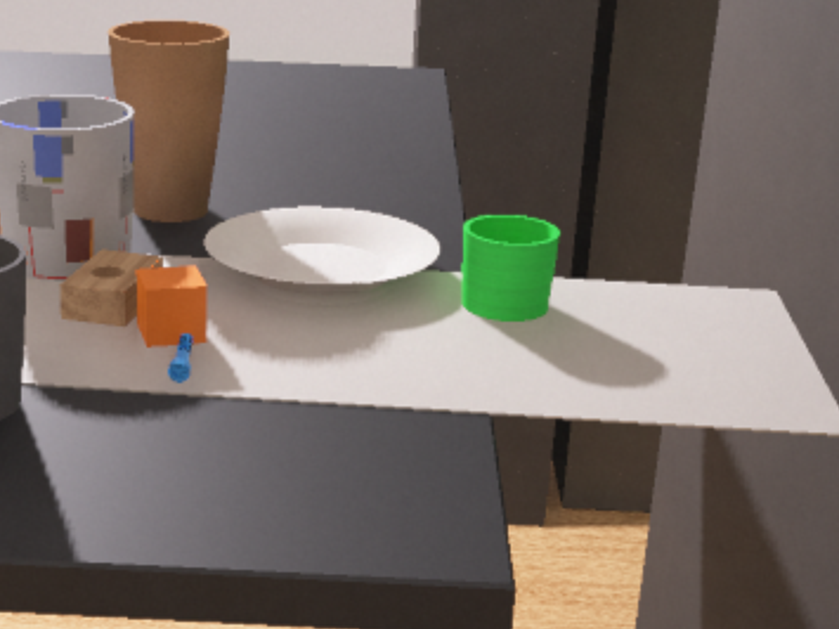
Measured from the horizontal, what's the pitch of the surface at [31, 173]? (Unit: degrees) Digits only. 89
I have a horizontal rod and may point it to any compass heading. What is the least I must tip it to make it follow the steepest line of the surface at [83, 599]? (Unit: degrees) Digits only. 90
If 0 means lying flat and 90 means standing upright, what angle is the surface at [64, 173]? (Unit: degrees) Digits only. 89
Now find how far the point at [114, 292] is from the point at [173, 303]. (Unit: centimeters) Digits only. 5
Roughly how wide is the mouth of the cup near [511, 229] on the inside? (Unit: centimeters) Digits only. 5
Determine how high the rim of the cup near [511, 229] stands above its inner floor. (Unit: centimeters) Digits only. 5
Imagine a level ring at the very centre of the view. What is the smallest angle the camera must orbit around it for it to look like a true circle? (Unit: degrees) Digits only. 69
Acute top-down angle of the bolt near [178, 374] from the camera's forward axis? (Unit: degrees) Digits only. 4
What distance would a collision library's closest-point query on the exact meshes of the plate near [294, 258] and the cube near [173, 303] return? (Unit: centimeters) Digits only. 5
